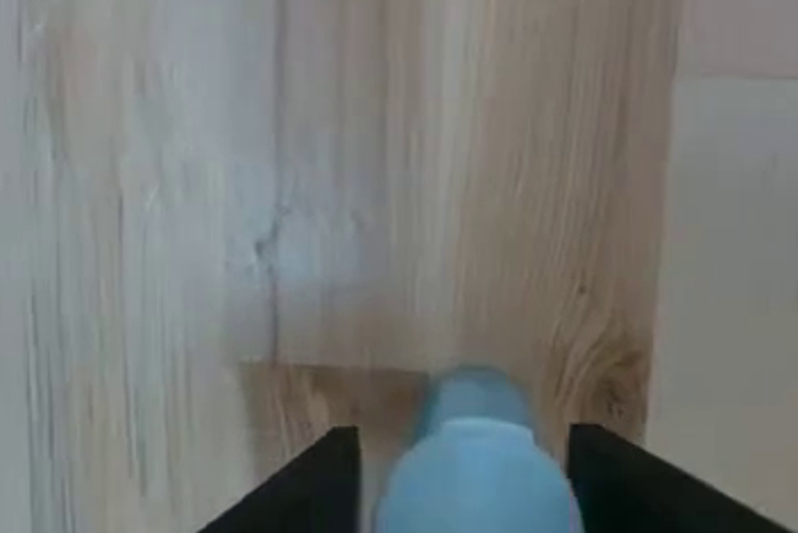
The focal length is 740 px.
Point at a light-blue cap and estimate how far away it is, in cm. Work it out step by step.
Pixel: (481, 527)
Opposite edges: (375, 505), (576, 505)
Apparent size = 576 − 375 = 201 px
Physical size ≈ 2.4 cm
Depth = focal length × physical size ÷ apparent size = 740 × 2.4 ÷ 201 = 8.8 cm
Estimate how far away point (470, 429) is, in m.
0.090
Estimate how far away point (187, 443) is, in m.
0.158
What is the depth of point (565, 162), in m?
0.143
